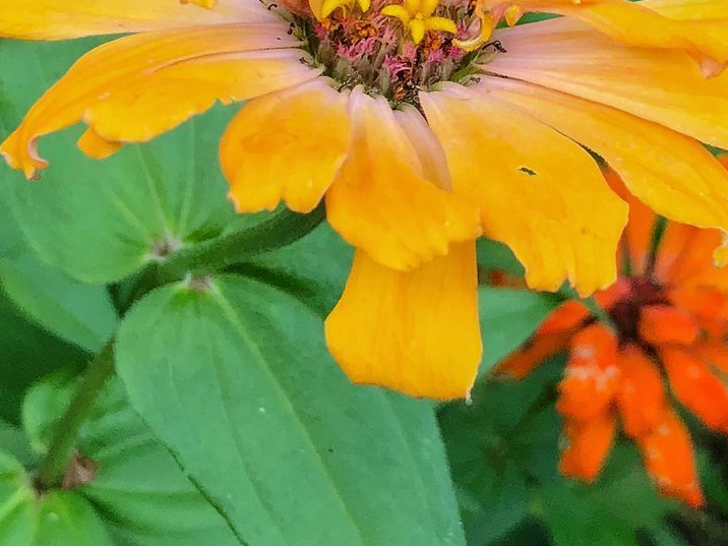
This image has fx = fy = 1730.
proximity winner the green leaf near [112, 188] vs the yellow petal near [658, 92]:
The yellow petal
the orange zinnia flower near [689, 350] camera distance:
21.8 centimeters
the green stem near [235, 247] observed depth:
15.2 centimeters
